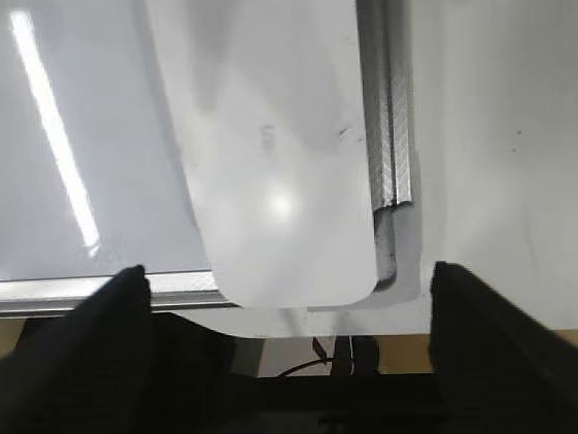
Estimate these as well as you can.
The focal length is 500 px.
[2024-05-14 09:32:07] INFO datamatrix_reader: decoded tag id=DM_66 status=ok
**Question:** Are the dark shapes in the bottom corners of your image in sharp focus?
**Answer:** No, they look blurry.

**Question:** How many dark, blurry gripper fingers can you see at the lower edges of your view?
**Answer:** There are two, one on each side.

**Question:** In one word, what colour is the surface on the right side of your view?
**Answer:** White

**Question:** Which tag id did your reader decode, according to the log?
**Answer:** The tag id was DM_66.

**Question:** Guess how far the board at (65,119) is from the lens. Give it in centimetres.
**Answer:** roughly 20.4 cm

